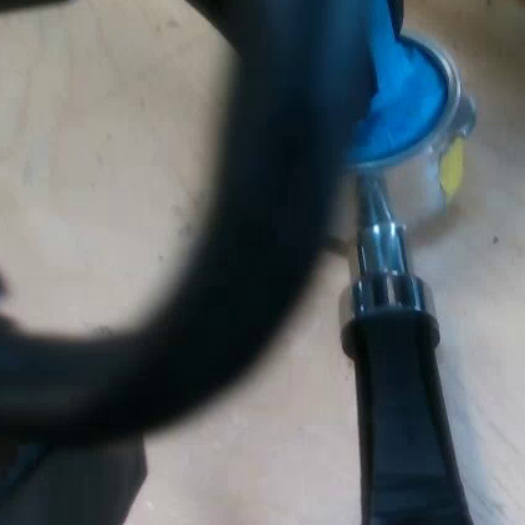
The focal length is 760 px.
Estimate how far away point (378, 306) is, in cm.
19.0
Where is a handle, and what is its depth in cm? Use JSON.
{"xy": [412, 484], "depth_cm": 16.5}
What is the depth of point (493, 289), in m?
0.220
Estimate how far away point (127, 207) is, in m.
0.242
